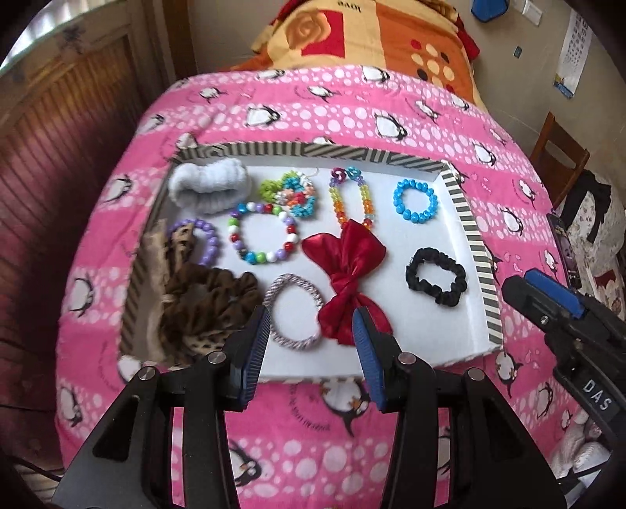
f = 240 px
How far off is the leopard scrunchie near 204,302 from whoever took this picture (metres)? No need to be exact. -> About 0.17 metres.
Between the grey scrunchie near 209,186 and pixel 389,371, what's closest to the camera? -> Pixel 389,371.
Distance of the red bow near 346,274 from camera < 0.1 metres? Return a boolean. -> False
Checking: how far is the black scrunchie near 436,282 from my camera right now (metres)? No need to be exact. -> About 0.22 metres.
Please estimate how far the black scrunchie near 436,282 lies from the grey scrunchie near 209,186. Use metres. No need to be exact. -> About 0.24 metres.
